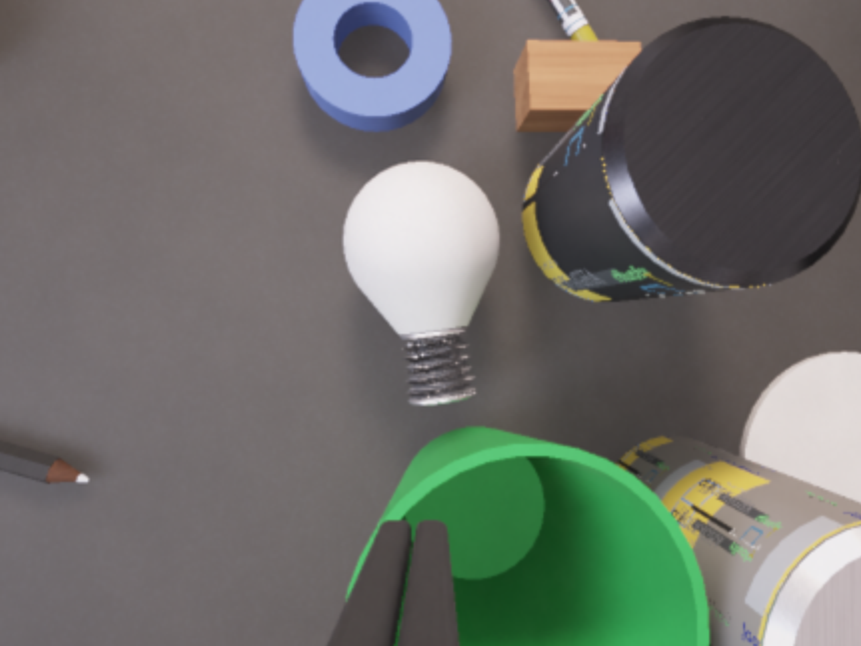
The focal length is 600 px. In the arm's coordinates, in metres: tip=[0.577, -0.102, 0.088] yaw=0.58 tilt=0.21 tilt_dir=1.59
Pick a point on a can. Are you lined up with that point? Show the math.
Can: at (808, 567)
Going straight down, the gripper lands at: (410, 492)
Offset right in the image ~ 0.093 m
Offset up in the image ~ -0.017 m
Image right, in the arm's axes = (cos(yaw), sin(yaw)) = (cos(0.58), sin(0.58)) = (0.836, 0.548)
Image up, in the arm's axes = (-sin(yaw), cos(yaw)) = (-0.548, 0.836)
Move = offset right * image right + offset up * image up = 0.093 * (0.836, 0.548) + (-0.017) * (-0.548, 0.836) = (0.087, 0.037) m
Goal = tip + move = (0.577, -0.102) + (0.087, 0.037) = (0.664, -0.065) m
Length of the move = sqrt(0.087**2 + 0.037**2) = 0.095 m
Lined up (within 0.02 m)? 0.095 >= 0.02, so no
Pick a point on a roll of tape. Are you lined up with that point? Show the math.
Roll of tape: at (360, 9)
Going straight down, the gripper lands at: (410, 492)
Offset right in the image ~ -0.020 m
Offset up in the image ~ 0.170 m
Image right, in the arm's axes = (cos(yaw), sin(yaw)) = (cos(0.58), sin(0.58)) = (0.836, 0.548)
Image up, in the arm's axes = (-sin(yaw), cos(yaw)) = (-0.548, 0.836)
Move = offset right * image right + offset up * image up = -0.020 * (0.836, 0.548) + 0.170 * (-0.548, 0.836) = (-0.110, 0.131) m
Goal = tip + move = (0.577, -0.102) + (-0.110, 0.131) = (0.467, 0.029) m
Length of the move = sqrt((-0.110)**2 + 0.131**2) = 0.171 m
Lined up (within 0.02 m)? 0.171 >= 0.02, so no
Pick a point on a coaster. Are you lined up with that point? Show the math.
Coaster: at (860, 437)
Going straight down, the gripper lands at: (410, 492)
Offset right in the image ~ 0.202 m
Offset up in the image ~ -0.009 m, ignoring height (the point only appears above the landing spot because of the viewpoint)
Image right, in the arm's axes = (cos(yaw), sin(yaw)) = (cos(0.58), sin(0.58)) = (0.836, 0.548)
Image up, in the arm's axes = (-sin(yaw), cos(yaw)) = (-0.548, 0.836)
Move = offset right * image right + offset up * image up = 0.202 * (0.836, 0.548) + (-0.009) * (-0.548, 0.836) = (0.174, 0.103) m
Goal = tip + move = (0.577, -0.102) + (0.174, 0.103) = (0.751, 0.001) m
Length of the move = sqrt(0.174**2 + 0.103**2) = 0.202 m
Lined up (within 0.02 m)? 0.202 >= 0.02, so no
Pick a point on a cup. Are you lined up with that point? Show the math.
Cup: at (554, 555)
Going straight down, the gripper lands at: (410, 492)
Offset right in the image ~ 0.058 m
Offset up in the image ~ -0.049 m
Image right, in the arm's axes = (cos(yaw), sin(yaw)) = (cos(0.58), sin(0.58)) = (0.836, 0.548)
Image up, in the arm's axes = (-sin(yaw), cos(yaw)) = (-0.548, 0.836)
Move = offset right * image right + offset up * image up = 0.058 * (0.836, 0.548) + (-0.049) * (-0.548, 0.836) = (0.075, -0.009) m
Goal = tip + move = (0.577, -0.102) + (0.075, -0.009) = (0.652, -0.111) m
Length of the move = sqrt(0.075**2 + (-0.009)**2) = 0.076 m
Lined up (within 0.02 m)? 0.076 >= 0.02, so no
